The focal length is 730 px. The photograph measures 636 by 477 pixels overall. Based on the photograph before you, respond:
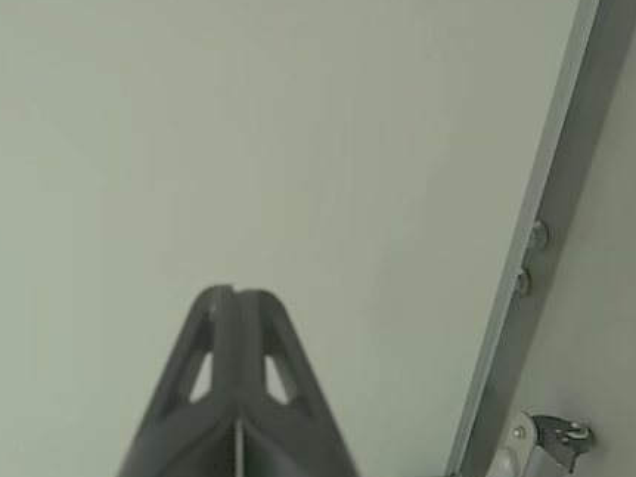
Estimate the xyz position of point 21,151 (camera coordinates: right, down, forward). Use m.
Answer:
(-0.286, -0.084, 0.671)

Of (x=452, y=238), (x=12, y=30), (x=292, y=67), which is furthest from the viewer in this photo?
(x=452, y=238)

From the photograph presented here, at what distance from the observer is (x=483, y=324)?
2.997 ft

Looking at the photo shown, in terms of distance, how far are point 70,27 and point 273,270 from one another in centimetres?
33.7

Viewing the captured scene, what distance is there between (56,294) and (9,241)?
8.2cm

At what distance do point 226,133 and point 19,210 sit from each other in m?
0.22

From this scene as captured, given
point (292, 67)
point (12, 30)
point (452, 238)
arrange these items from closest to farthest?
point (12, 30), point (292, 67), point (452, 238)

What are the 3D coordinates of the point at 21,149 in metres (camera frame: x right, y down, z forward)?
(-0.286, -0.086, 0.671)

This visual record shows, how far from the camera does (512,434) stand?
86.3 centimetres

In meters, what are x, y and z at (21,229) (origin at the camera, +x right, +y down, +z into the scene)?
(-0.303, -0.009, 0.710)

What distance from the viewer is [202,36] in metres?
0.66

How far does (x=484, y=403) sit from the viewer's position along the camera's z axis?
108.5cm

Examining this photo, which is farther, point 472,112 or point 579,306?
point 579,306

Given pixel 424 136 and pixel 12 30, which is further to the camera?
pixel 424 136

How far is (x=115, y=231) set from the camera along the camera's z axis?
2.424ft

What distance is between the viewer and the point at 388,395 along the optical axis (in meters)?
0.95

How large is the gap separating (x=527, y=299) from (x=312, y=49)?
0.48 metres

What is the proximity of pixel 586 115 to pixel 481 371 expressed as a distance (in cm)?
33.4

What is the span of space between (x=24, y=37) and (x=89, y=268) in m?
0.25

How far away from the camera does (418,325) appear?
89.6 centimetres

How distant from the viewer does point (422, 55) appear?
0.72 m

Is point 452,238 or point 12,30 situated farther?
point 452,238

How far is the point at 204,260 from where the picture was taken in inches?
30.91
